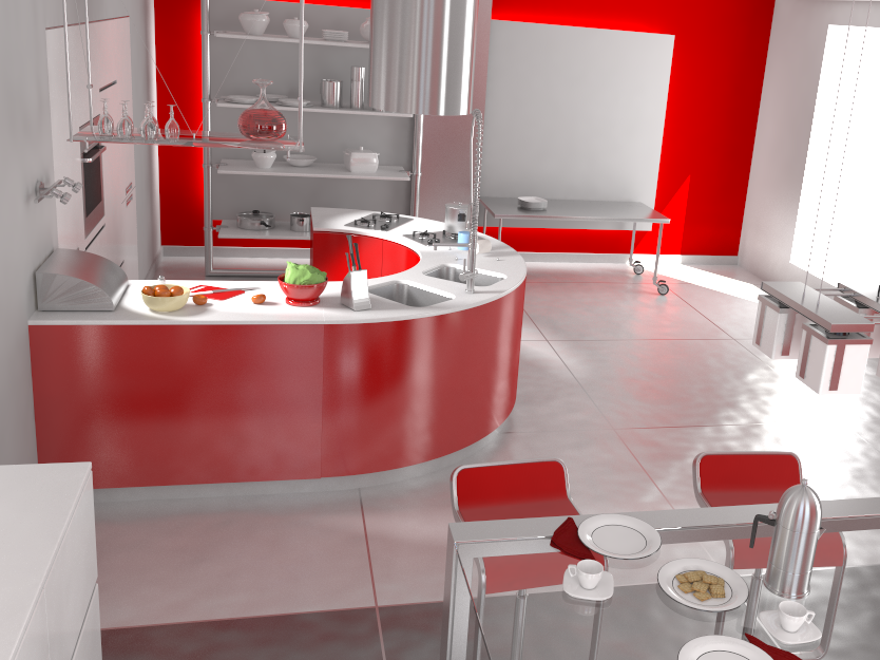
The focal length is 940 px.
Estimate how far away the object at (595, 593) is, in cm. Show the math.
Opposite edges: (562, 583), (613, 587)
Actual size: about 12.1 cm
Size in the image = sqrt((613 - 562)^2 + (587 - 583)^2) = 51 px
Depth = focal length * actual size / size in the image = 940 * 12.1 / 51 = 223.0 cm
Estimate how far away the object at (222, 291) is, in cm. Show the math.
Opposite edges: (190, 292), (260, 288)
Actual size: about 33.6 cm
Size in the image = sqrt((260 - 190)^2 + (292 - 288)^2) = 70 px
Depth = focal length * actual size / size in the image = 940 * 33.6 / 70 = 451.2 cm
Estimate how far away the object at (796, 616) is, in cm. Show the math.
Opposite edges: (779, 615), (814, 615)
Actual size: about 8.0 cm
Size in the image = 814 - 779 = 35 px
Depth = focal length * actual size / size in the image = 940 * 8.0 / 35 = 214.9 cm
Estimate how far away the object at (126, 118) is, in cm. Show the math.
Opposite edges: (126, 100), (126, 138)
Actual size: about 16.1 cm
Size in the image = 138 - 100 = 38 px
Depth = focal length * actual size / size in the image = 940 * 16.1 / 38 = 398.3 cm
